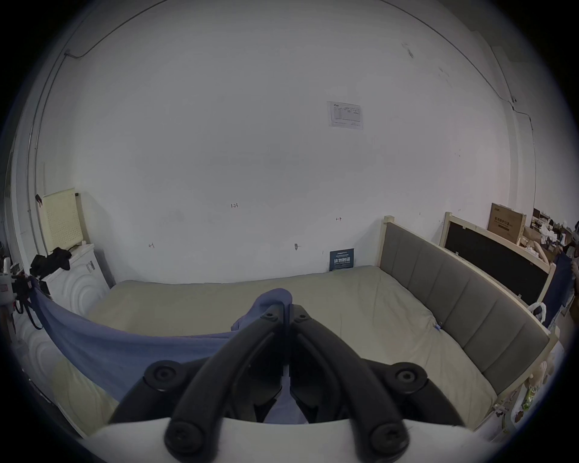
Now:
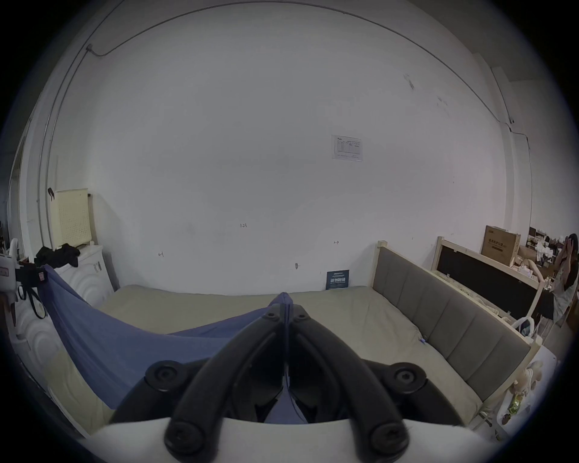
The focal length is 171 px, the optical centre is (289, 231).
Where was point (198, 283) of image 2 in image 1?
[192, 272]
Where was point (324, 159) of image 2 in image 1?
[320, 127]
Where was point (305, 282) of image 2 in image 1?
[307, 265]
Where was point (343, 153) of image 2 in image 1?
[341, 121]
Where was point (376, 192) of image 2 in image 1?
[380, 163]
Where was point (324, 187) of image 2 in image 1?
[322, 158]
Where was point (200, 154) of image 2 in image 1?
[182, 133]
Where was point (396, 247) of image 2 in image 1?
[403, 223]
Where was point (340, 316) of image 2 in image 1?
[347, 302]
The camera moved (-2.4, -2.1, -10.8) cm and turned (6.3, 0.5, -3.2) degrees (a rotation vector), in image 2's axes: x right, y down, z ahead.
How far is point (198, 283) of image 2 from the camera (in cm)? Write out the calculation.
In image 1: (192, 272)
Lens distortion: too large to triangulate
Estimated depth ≈ 106.7 cm
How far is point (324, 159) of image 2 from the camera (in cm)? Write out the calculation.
In image 1: (320, 127)
Lens distortion: too large to triangulate
Estimated depth ≈ 100.3 cm
